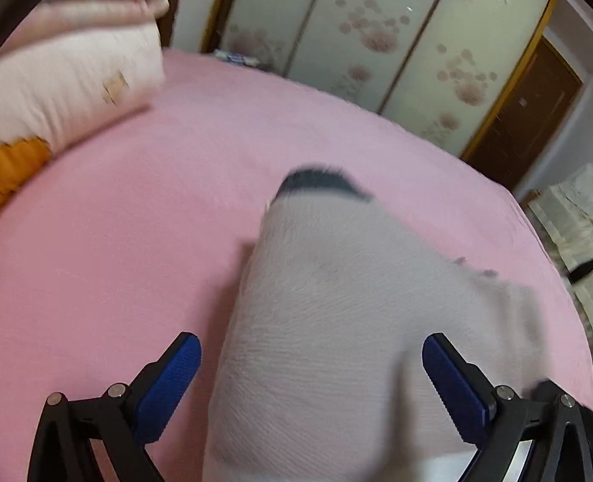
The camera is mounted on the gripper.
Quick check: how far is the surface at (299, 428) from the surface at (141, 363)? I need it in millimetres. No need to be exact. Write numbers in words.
one hundred forty-seven millimetres
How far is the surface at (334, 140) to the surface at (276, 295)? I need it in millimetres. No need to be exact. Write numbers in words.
five hundred seventy-eight millimetres
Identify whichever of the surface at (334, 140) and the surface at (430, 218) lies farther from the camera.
the surface at (334, 140)
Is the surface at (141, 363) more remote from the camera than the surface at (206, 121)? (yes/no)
no
